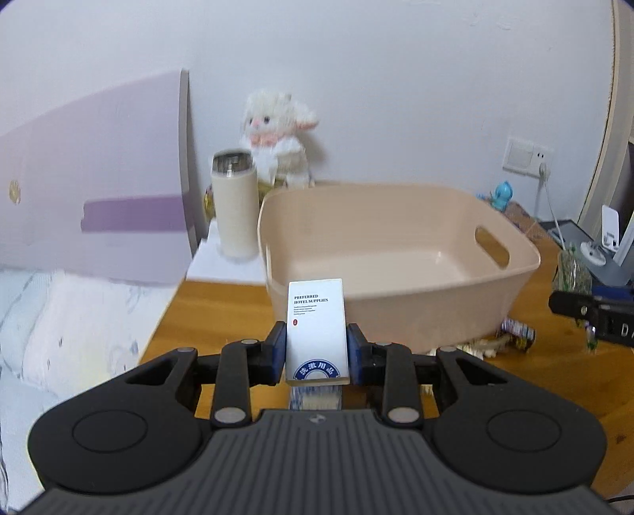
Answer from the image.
The distance between the camera and the white plush toy located at (277, 134) comes out to 53.1 centimeters.
Of the wooden table located at (555, 376) and the beige basin located at (396, 253), the one in front from the camera's view is the wooden table.
The distance of the wooden table located at (555, 376) from the small white box located at (317, 329) is about 33.8 centimeters.
Between the spot at pixel (170, 46) and the cream flask located at (234, 206), the nearer to the camera turns out to be the cream flask located at (234, 206).
The camera is separated from the small white box located at (317, 329) by 14.1 centimeters.
The camera sees the spot at pixel (254, 262) at a depth of 43.2 centimeters.
In the comparison between the spot at pixel (87, 281) and the spot at pixel (438, 327), the closer to the camera is the spot at pixel (438, 327).
As for the spot at pixel (465, 149) and the spot at pixel (144, 112), the farther away is the spot at pixel (465, 149).
